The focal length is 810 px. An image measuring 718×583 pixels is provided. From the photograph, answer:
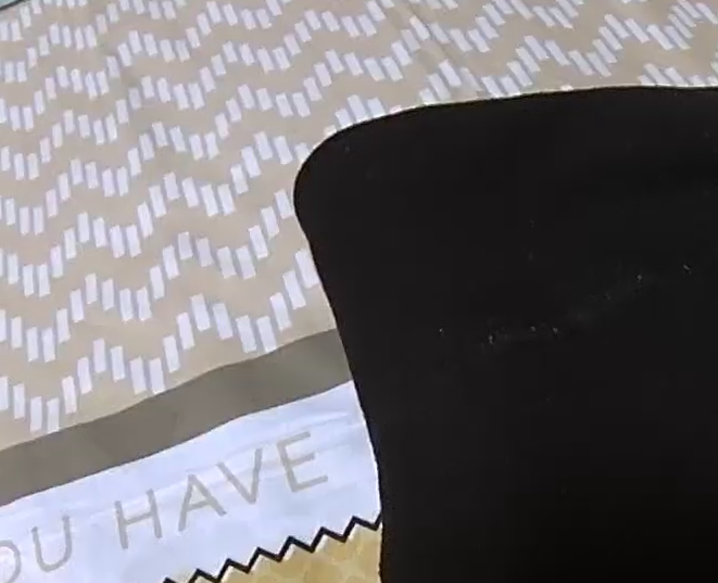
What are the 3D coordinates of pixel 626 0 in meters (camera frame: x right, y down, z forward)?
(0.125, -0.141, 0.355)

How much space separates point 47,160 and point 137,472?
17.0 centimetres

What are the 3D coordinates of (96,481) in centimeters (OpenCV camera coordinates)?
(-9.1, 6.5, 26.9)

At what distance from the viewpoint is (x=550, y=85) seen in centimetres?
33.0

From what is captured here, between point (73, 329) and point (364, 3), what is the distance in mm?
207

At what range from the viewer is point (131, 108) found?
369mm

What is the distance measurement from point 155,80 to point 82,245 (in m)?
0.10

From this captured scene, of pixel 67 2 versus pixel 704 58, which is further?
pixel 67 2

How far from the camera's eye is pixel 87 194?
34.3 centimetres

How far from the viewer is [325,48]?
36.7cm

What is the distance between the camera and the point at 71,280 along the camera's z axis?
31.8 cm

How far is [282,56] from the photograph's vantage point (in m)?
0.37

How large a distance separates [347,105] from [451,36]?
61 millimetres

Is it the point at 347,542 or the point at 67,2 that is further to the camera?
the point at 67,2

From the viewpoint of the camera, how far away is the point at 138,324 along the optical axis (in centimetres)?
30.2

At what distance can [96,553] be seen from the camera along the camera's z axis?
0.827ft
